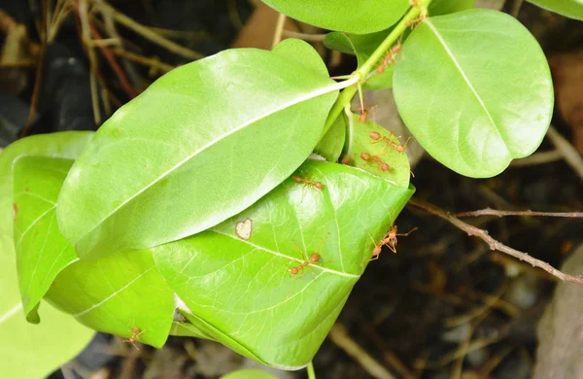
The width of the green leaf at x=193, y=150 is 1.4 inches.
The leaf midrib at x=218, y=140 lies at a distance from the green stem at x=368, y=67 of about 1.7 inches.
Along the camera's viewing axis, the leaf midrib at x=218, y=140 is 7.6 inches out.
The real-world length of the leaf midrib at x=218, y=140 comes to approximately 2.9 inches.
